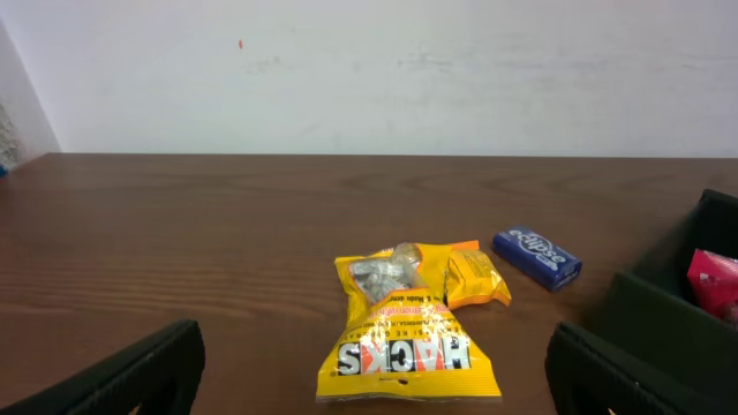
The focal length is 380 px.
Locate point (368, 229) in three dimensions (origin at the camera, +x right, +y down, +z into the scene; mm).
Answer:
(-4, 25, 429)

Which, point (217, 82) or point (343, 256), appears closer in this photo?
point (343, 256)

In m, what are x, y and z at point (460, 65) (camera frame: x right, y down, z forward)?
(0.129, -0.208, 0.543)

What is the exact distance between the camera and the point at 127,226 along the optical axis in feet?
1.429

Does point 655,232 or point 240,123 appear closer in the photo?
point 655,232

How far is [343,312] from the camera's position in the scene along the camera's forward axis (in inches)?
12.70

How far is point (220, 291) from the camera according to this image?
344mm

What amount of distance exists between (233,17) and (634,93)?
0.597 m

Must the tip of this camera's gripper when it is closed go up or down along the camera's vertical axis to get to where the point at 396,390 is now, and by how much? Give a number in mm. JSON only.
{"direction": "down", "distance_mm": 80}

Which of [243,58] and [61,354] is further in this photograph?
[243,58]

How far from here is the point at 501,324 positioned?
312 millimetres

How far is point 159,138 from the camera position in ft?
2.020

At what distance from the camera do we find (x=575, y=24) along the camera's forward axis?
1.681 feet

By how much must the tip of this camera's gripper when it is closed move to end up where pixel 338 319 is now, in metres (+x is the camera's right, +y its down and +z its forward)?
(-0.027, 0.061, 0.221)

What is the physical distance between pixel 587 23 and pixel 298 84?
417 mm

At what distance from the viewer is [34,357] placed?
0.925 ft

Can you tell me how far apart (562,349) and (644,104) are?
634 millimetres

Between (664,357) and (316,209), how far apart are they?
0.359 m

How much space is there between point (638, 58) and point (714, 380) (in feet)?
1.568

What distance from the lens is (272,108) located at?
58.3 centimetres

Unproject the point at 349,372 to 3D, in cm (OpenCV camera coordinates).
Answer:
(-1.4, 10.5, 23.9)

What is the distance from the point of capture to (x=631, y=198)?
49.3 cm

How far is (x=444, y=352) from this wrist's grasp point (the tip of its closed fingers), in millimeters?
168

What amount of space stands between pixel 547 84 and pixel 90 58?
68.2 centimetres

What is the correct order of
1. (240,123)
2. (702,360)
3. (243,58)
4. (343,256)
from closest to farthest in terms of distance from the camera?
(702,360) → (343,256) → (243,58) → (240,123)

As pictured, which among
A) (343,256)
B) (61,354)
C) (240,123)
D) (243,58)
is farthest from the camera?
(240,123)

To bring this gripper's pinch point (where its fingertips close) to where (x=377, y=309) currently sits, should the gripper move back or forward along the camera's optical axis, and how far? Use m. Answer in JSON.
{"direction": "forward", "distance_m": 0.172}
